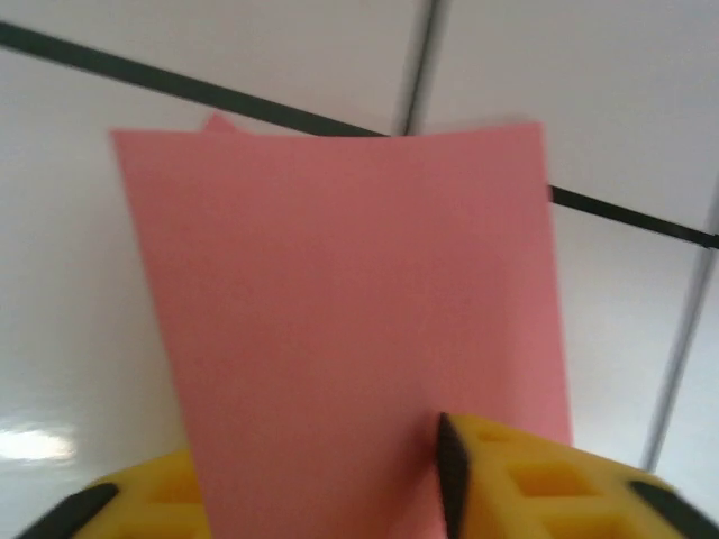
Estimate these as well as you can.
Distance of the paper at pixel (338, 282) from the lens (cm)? ~8.6 cm
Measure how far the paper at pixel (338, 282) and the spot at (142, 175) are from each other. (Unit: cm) ~4.0 cm
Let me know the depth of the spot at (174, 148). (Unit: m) ~0.077 m
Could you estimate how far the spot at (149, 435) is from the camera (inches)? ~3.3 in
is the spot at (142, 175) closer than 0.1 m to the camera yes
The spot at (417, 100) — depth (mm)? ~91 mm
